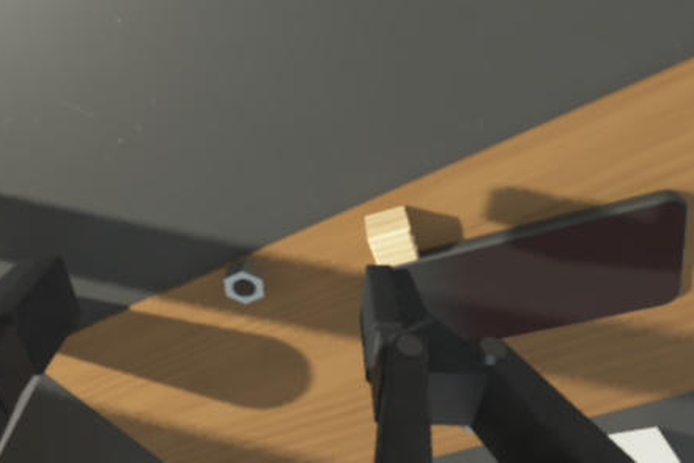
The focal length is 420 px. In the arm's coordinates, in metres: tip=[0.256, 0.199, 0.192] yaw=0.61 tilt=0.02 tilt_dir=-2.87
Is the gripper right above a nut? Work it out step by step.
Nut: pixel (243, 287)
Where the gripper would land: (269, 131)
Error right in the picture ≈ -0.016 m
Error up in the picture ≈ -0.087 m
Picture right, in the arm's axes = (cos(yaw), sin(yaw)) = (cos(0.61), sin(0.61)) = (0.820, 0.573)
Picture up, in the arm's axes = (-sin(yaw), cos(yaw)) = (-0.573, 0.820)
Move = error right × picture right + error up × picture up = -0.016 × (0.820, 0.573) + (-0.087) × (-0.573, 0.820) = (0.037, -0.081) m
Target = tip + move = (0.256, 0.199) + (0.037, -0.081) = (0.293, 0.118) m
Distance to move = √(0.037² + (-0.081)²) = 0.089 m
Lined up (within 0.02 m)? 0.089 ≥ 0.02, so no
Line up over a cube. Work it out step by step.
Cube: pixel (391, 237)
Where the gripper would land: (269, 131)
Error right in the picture ≈ 0.055 m
Error up in the picture ≈ -0.038 m
Picture right, in the arm's axes = (cos(yaw), sin(yaw)) = (cos(0.61), sin(0.61)) = (0.820, 0.573)
Picture up, in the arm's axes = (-sin(yaw), cos(yaw)) = (-0.573, 0.820)
Move = error right × picture right + error up × picture up = 0.055 × (0.820, 0.573) + (-0.038) × (-0.573, 0.820) = (0.067, 0.000) m
Target = tip + move = (0.256, 0.199) + (0.067, 0.000) = (0.323, 0.199) m
Distance to move = √(0.067² + 0.000²) = 0.067 m
Lined up before moving (within 0.02 m)? 0.067 ≥ 0.02, so no
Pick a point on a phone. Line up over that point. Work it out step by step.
Phone: pixel (557, 268)
Where the gripper would land: (269, 131)
Error right in the picture ≈ 0.141 m
Error up in the picture ≈ -0.062 m
Picture right, in the arm's axes = (cos(yaw), sin(yaw)) = (cos(0.61), sin(0.61)) = (0.820, 0.573)
Picture up, in the arm's axes = (-sin(yaw), cos(yaw)) = (-0.573, 0.820)
Move = error right × picture right + error up × picture up = 0.141 × (0.820, 0.573) + (-0.062) × (-0.573, 0.820) = (0.151, 0.030) m
Target = tip + move = (0.256, 0.199) + (0.151, 0.030) = (0.407, 0.229) m
Distance to move = √(0.151² + 0.030²) = 0.154 m
Lined up before moving (within 0.02 m)? 0.154 ≥ 0.02, so no
